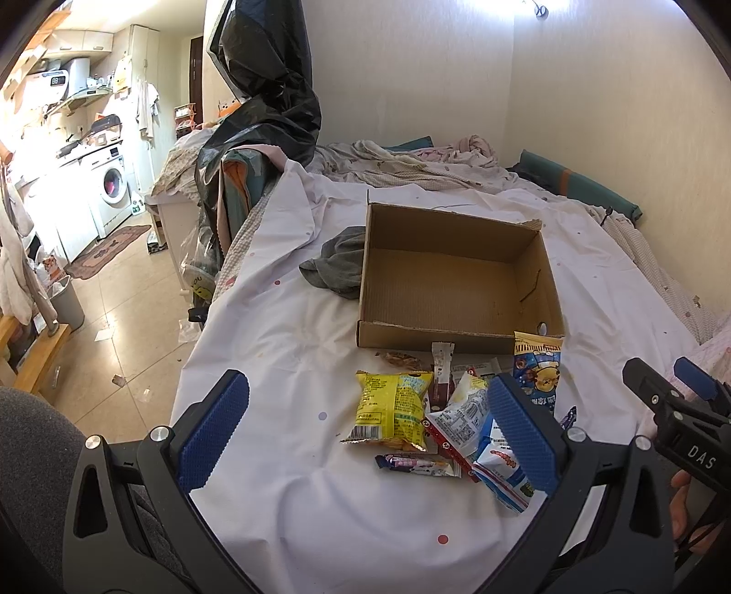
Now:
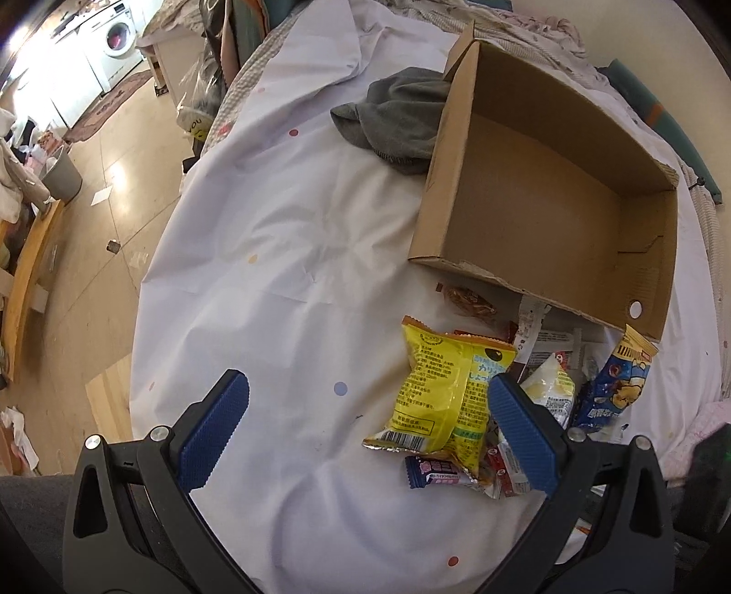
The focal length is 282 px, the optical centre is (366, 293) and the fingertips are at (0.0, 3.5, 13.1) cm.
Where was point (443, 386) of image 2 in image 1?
[382, 392]
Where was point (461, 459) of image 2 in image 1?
[408, 438]
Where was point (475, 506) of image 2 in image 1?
[446, 490]
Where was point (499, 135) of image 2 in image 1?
[402, 257]
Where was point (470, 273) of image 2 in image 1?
[385, 327]
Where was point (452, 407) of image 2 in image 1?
[389, 401]
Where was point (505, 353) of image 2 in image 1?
[422, 373]
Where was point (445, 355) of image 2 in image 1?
[381, 378]
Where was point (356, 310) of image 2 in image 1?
[327, 372]
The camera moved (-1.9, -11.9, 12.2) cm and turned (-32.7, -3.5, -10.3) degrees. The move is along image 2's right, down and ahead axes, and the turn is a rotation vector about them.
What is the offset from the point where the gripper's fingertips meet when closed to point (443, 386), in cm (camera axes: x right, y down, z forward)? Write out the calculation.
Same point in image 1: (382, 392)
Lens distortion: small
With the camera's turn undone = (382, 392) rotated by (32.7, 3.5, 10.3) degrees = (396, 230)
Shift in y = 230 − 386 = -156 px
Pixels from centre = 230 − 293 = -63 px
Depth = (focal length × move down − pixels from centre × move ahead) / shift = (282 × (-11.9) − (-63) × 12.2) / (-156) = (-3355.8 − (-768.6)) / (-156) = -2587.2 / (-156) = 16.6 cm
Right of the camera ≈ 4.8 cm
Down from the camera ≈ 5.9 cm
From the fingertips = (right, down, depth) − fingertips = (4.8, 5.9, 16.6) − (0.0, 3.5, 13.1) = (4.8, 2.4, 3.5) cm
Between the fingers? no
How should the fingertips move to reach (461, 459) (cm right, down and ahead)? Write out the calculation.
Same point in image 1: (408, 438)
Lens distortion: noticeable, but triangulation still works here
With the camera's turn undone = (408, 438) rotated by (32.7, 3.5, 10.3) degrees = (410, 273)
Shift in y = 273 − 459 = -186 px
Pixels from centre = 273 − 293 = -20 px
Depth = (focal length × move down − pixels from centre × move ahead) / shift = (282 × (-11.9) − (-20) × 12.2) / (-186) = (-3355.8 − (-244)) / (-186) = -3111.8 / (-186) = 16.7 cm
Right of the camera ≈ 6.7 cm
Down from the camera ≈ 11.8 cm
From the fingertips = (right, down, depth) − fingertips = (6.7, 11.8, 16.7) − (0.0, 3.5, 13.1) = (6.7, 8.3, 3.6) cm
Between the fingers? no
